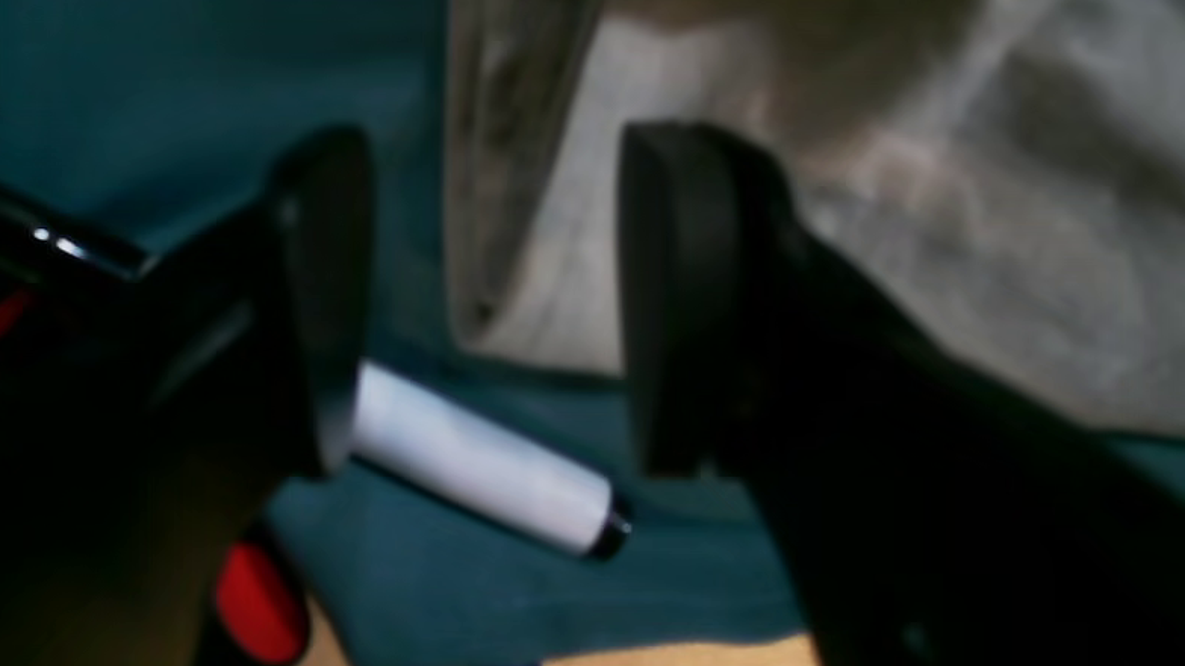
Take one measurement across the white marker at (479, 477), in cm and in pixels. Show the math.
Actual size ~ 1.7 cm
Edge pixels: (464, 509), (505, 426)
Apparent size = sqrt((505 - 464)**2 + (509 - 426)**2) = 93 px
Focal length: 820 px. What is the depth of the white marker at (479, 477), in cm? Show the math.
Distance from the camera = focal length * actual size / apparent size = 820 * 1.7 / 93 = 15.0 cm
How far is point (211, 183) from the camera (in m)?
0.156
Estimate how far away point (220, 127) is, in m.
0.154
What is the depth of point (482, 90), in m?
0.151
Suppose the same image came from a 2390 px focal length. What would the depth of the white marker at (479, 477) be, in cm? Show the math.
Distance from the camera = focal length * actual size / apparent size = 2390 * 1.7 / 93 = 43.7 cm
